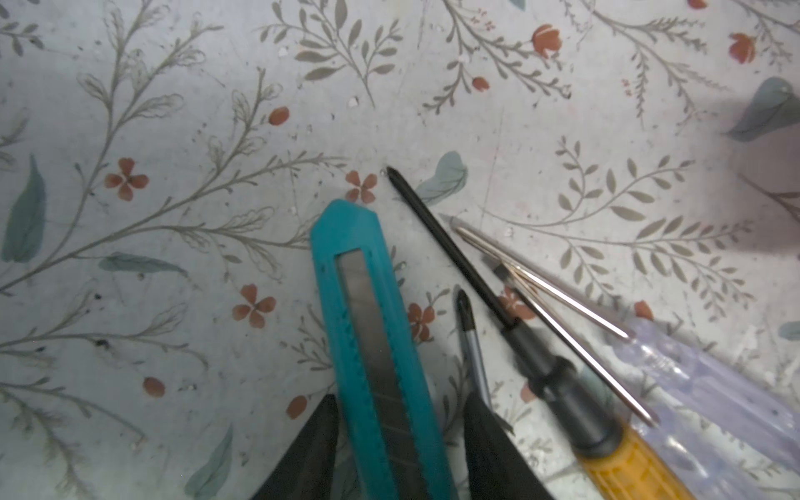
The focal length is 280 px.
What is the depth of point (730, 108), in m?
0.11
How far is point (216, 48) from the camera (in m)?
0.10
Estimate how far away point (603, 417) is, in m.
0.09
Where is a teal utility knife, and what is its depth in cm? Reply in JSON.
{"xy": [384, 398], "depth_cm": 8.8}
